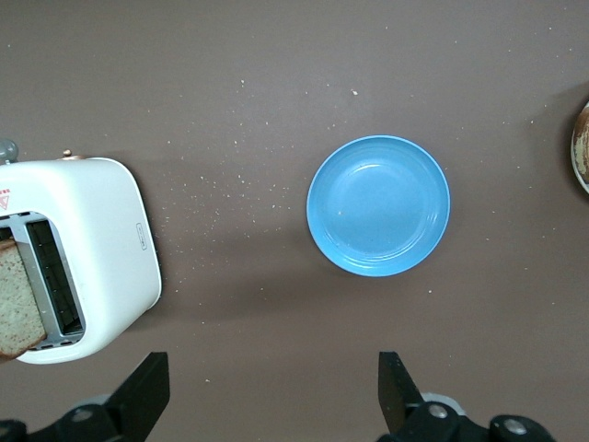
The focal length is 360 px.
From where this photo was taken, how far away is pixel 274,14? About 47.1 centimeters.
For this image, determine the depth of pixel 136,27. About 47.5 centimeters.
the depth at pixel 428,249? About 50.5 centimeters.
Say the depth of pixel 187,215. About 52.3 centimeters.
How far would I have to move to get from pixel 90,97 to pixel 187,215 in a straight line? About 20.9 centimeters.
